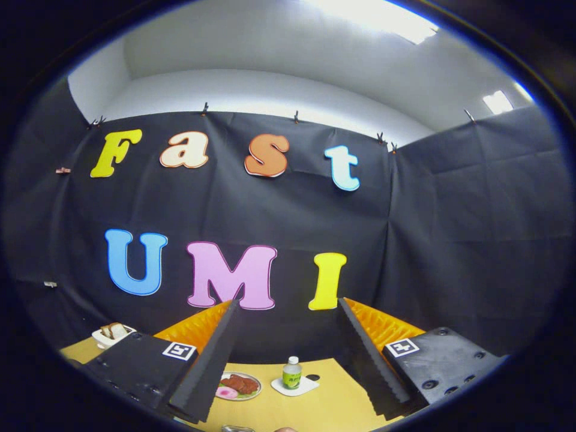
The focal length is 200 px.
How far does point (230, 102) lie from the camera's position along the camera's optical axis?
1089 millimetres

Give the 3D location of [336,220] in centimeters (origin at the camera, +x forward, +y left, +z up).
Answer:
(79.1, -20.1, -2.0)

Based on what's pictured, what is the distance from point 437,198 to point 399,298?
20.12 inches

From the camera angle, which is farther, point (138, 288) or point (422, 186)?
point (422, 186)

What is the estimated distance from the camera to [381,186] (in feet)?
2.886

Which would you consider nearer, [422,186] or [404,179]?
[422,186]

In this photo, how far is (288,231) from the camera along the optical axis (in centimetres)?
73.9

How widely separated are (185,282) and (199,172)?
1.612ft

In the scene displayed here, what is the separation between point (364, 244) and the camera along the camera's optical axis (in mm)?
797

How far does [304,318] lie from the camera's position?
693 millimetres

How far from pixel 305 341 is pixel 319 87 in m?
1.965

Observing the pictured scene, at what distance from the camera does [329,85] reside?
1.340m

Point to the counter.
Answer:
(321, 402)

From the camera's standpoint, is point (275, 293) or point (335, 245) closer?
point (275, 293)

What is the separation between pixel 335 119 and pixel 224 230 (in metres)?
1.148

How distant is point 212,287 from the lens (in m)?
0.640

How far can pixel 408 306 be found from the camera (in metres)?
0.613

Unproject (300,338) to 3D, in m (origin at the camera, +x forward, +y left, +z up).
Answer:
(0.676, -0.051, -0.591)
